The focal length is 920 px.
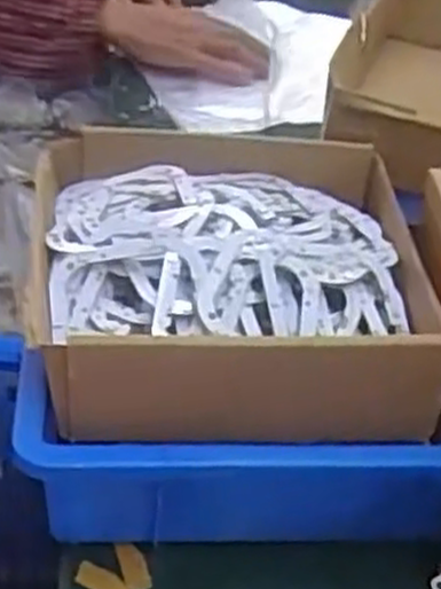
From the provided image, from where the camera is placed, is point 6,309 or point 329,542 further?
point 6,309

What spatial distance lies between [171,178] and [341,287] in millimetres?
130

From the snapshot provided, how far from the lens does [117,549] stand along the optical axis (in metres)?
0.47

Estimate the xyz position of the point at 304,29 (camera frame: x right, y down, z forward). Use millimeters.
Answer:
(91, -284, 1033)

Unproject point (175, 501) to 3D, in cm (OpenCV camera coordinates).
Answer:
(-2.2, 10.2, 44.3)

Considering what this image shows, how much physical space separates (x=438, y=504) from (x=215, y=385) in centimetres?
13.3

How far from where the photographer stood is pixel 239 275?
47.6 cm

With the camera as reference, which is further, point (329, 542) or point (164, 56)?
point (164, 56)

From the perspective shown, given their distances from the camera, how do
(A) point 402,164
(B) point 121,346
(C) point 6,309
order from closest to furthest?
(B) point 121,346 < (A) point 402,164 < (C) point 6,309

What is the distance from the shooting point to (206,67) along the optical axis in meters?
0.94

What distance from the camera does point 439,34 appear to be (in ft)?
2.74

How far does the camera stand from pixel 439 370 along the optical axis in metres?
0.44

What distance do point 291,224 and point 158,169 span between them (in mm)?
88

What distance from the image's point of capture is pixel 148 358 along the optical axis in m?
0.42

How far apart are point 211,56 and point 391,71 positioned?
20.2 cm

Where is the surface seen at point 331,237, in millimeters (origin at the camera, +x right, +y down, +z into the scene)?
(64, -32, 533)

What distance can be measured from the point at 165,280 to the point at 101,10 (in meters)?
0.52

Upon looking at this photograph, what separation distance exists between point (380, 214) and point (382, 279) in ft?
0.27

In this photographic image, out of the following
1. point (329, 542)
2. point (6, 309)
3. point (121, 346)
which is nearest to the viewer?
point (121, 346)

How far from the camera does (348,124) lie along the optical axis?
2.030ft

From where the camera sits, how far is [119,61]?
963 mm

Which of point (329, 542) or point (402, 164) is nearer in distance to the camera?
point (329, 542)

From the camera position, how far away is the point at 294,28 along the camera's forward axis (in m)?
1.03
